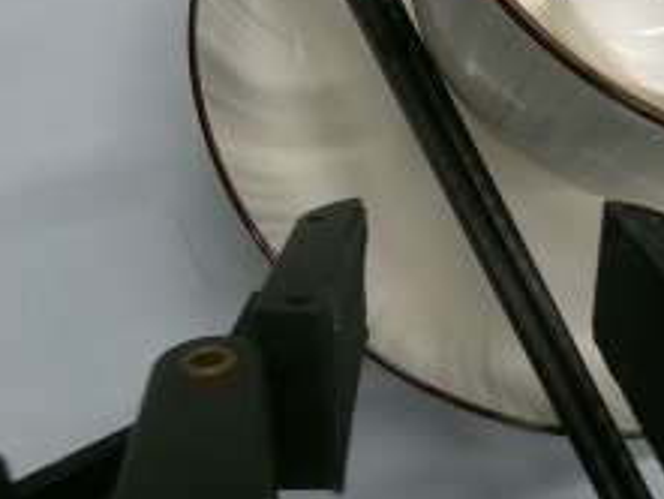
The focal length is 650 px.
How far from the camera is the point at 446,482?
0.493 feet

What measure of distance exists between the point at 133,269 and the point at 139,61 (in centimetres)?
5.7

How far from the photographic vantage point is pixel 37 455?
14.6 cm

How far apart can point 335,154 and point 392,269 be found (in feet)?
0.114

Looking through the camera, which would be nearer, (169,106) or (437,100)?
(437,100)

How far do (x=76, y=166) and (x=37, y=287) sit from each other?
3.1 centimetres

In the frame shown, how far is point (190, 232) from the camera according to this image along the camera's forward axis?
6.49 inches

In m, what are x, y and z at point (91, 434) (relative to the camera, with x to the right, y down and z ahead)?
(-0.051, 0.040, 0.148)

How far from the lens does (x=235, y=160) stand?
14.1 cm

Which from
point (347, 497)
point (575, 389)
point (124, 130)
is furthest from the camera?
point (124, 130)

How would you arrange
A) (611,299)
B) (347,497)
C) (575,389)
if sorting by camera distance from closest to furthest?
(611,299), (575,389), (347,497)

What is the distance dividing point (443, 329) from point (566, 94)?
0.058 metres

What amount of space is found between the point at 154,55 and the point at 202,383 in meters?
0.132

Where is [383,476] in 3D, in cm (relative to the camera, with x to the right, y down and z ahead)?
(1.2, 5.2, 15.0)

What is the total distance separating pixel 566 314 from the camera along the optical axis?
160 millimetres

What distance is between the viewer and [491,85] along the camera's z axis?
0.122 meters

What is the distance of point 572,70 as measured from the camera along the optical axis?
0.100m

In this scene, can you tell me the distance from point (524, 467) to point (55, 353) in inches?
4.36

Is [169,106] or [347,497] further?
[169,106]

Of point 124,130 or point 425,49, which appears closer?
point 425,49

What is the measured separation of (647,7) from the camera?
0.517ft

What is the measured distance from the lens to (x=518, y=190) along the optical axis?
0.168 metres

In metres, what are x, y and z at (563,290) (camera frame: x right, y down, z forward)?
(0.059, 0.010, 0.162)
